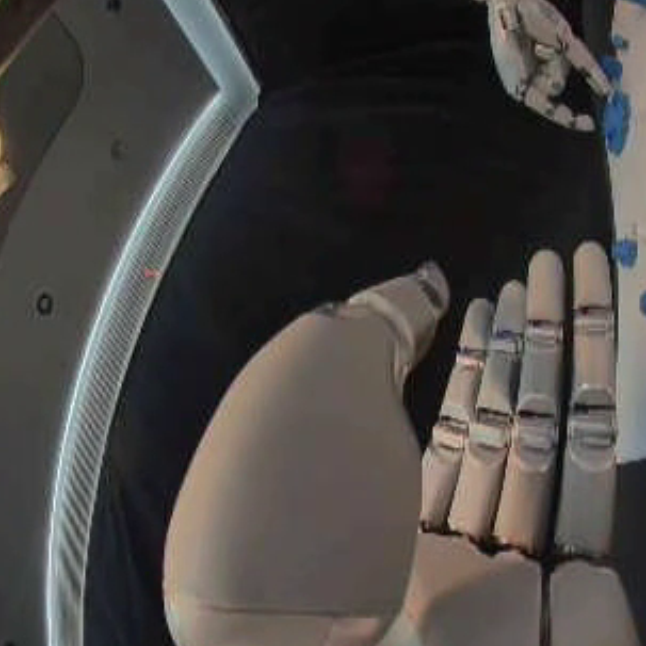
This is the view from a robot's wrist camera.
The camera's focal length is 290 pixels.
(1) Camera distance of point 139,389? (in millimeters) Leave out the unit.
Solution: 986
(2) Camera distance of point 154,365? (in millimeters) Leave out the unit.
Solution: 975
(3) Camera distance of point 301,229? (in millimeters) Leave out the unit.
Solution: 819
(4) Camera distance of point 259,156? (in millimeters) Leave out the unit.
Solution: 1088
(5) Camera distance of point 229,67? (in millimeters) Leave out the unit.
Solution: 1234
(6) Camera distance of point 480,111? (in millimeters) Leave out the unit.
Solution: 662
